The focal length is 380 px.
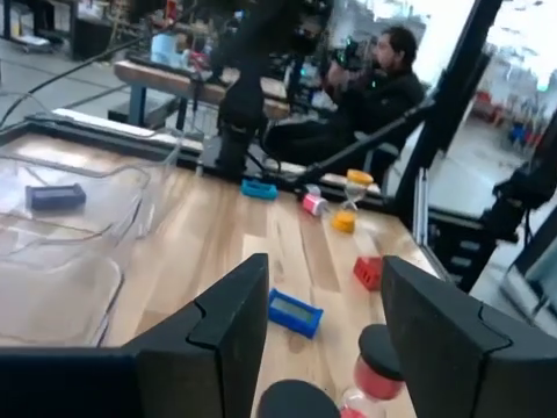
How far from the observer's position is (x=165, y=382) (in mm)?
41

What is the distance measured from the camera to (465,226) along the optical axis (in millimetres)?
803

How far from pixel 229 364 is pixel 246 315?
0.013m

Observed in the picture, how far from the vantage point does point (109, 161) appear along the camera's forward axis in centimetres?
64.2

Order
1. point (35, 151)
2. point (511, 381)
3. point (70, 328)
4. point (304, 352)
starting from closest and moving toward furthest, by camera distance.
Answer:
1. point (511, 381)
2. point (70, 328)
3. point (304, 352)
4. point (35, 151)

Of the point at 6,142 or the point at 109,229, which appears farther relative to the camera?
the point at 6,142

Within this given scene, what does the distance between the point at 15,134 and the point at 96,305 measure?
44.8 centimetres

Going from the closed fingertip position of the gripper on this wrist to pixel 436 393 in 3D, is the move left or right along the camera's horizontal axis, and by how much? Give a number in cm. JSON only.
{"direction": "right", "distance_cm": 1.8}

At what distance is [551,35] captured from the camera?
292.8 cm

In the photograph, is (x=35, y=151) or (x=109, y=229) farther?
(x=35, y=151)

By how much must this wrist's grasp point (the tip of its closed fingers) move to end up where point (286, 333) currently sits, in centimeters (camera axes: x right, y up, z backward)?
(-0.6, -10.5, -26.8)

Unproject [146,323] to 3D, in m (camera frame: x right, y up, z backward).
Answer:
(-0.121, -0.105, -0.348)

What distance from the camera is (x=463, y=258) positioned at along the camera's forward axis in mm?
837

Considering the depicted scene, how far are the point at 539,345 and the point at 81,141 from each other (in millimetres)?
753

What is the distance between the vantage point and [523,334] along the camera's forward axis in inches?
2.40

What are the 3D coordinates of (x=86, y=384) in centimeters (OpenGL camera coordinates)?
(-1.8, -1.7, -3.6)

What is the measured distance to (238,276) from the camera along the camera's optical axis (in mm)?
90

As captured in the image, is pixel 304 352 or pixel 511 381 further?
pixel 304 352

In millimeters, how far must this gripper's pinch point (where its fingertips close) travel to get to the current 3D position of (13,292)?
350

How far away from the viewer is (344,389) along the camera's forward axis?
13.01 inches

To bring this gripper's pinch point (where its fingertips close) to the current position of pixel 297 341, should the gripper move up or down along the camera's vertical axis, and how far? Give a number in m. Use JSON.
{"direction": "down", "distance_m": 0.112}

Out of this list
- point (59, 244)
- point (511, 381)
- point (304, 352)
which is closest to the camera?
point (511, 381)

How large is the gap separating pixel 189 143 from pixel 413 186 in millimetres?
464

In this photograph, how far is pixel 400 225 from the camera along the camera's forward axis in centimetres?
69.7

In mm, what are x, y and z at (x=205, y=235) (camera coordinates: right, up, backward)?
(-96, -35, -506)

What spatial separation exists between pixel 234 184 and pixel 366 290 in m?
0.318

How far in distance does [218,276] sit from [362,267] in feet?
0.631
